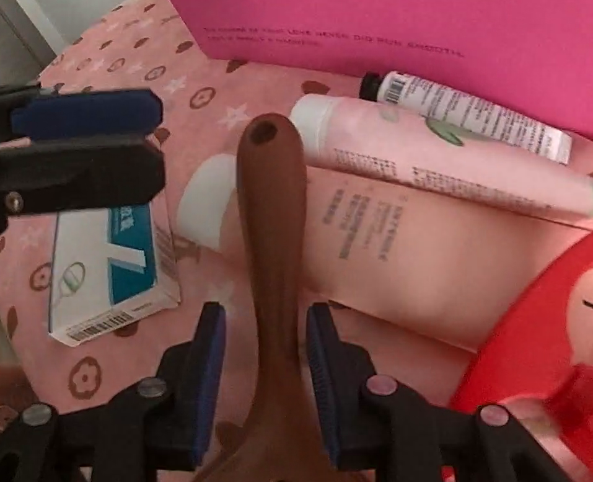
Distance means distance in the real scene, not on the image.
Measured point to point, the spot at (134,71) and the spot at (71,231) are 7 inches apart.
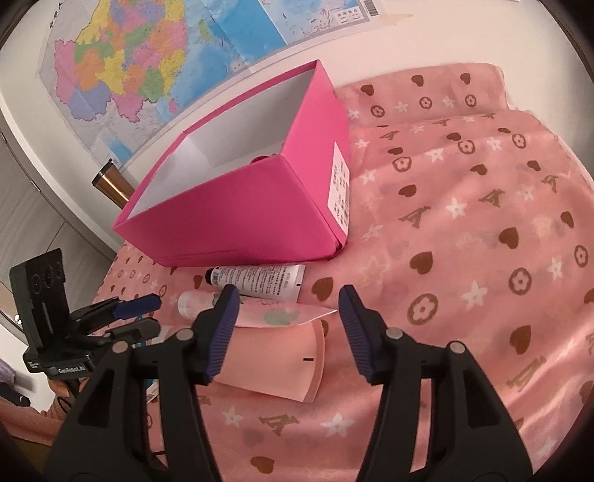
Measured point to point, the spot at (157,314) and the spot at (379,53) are 19 inches apart.
